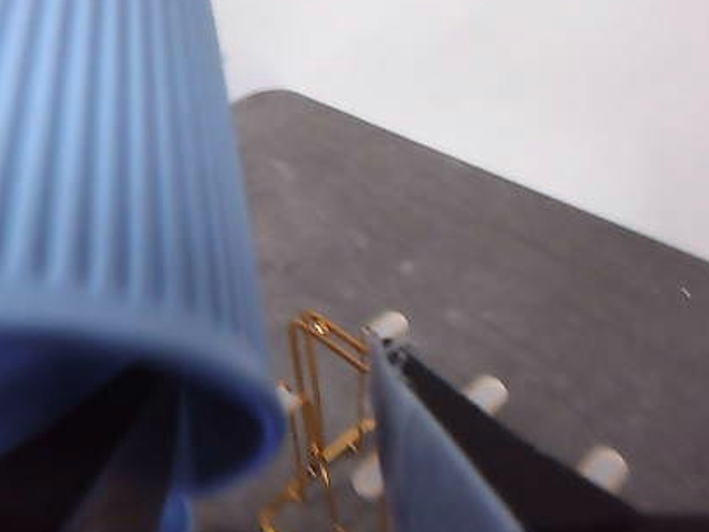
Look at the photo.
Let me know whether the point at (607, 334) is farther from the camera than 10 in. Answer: yes
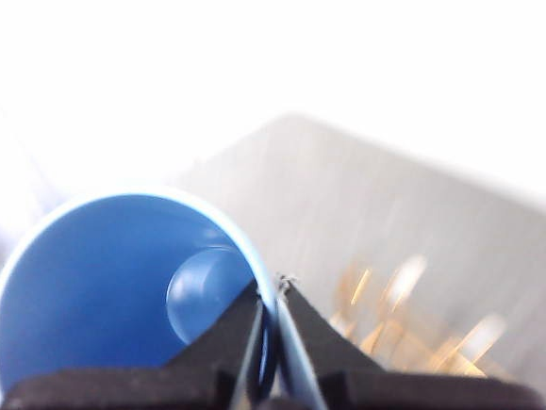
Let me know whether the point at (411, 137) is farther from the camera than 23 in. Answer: yes
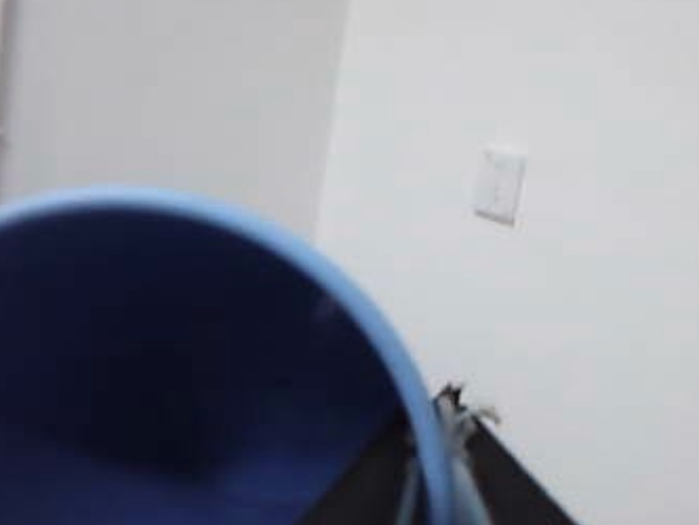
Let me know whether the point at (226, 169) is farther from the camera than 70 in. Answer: no
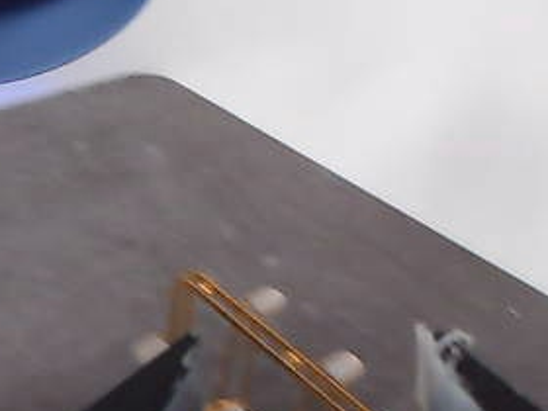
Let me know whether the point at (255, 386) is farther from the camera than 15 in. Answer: yes
